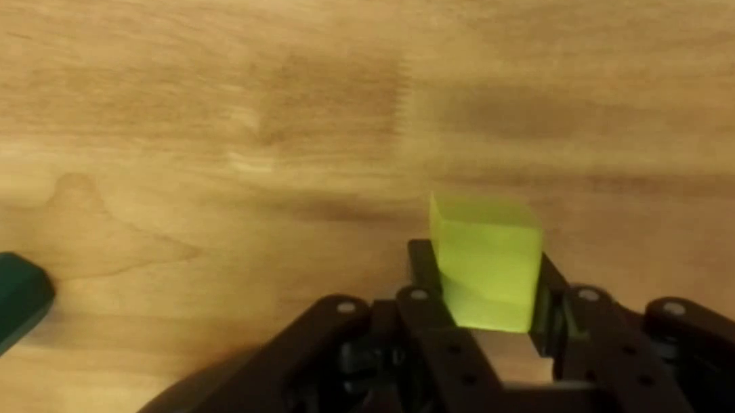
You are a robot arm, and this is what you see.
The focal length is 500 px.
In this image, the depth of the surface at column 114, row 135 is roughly 210 millimetres.
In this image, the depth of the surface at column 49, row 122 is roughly 209 millimetres.
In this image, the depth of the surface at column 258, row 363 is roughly 99 millimetres.
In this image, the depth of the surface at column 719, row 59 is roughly 189 millimetres.
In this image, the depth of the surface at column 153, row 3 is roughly 190 millimetres.
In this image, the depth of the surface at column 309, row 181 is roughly 214 millimetres.
